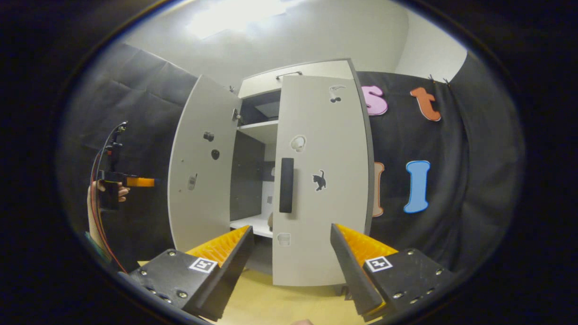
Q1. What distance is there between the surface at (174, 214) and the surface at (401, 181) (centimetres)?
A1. Estimated: 98.2 cm.

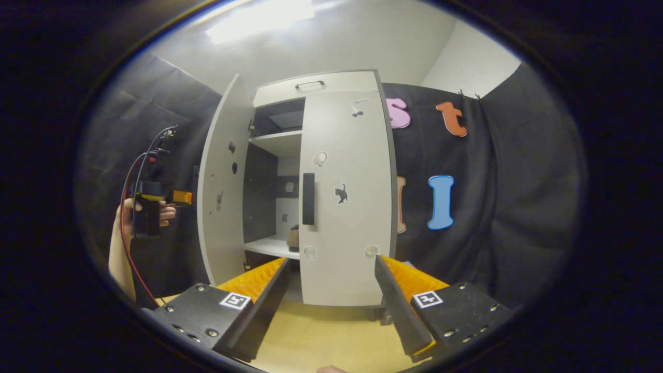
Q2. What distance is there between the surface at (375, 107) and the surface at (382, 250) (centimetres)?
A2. Estimated: 49.9 cm.

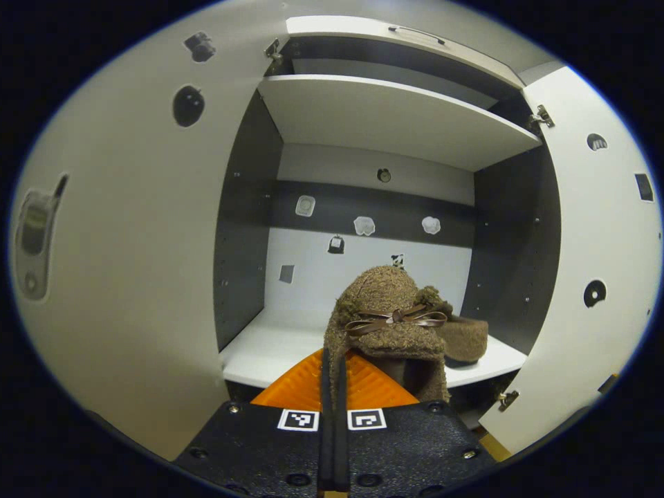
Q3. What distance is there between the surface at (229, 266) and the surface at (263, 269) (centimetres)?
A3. Estimated: 17.5 cm.

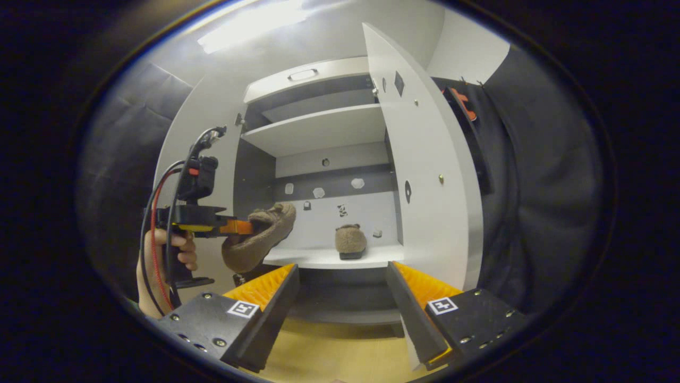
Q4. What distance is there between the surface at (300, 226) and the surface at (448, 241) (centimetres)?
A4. Estimated: 62.6 cm.

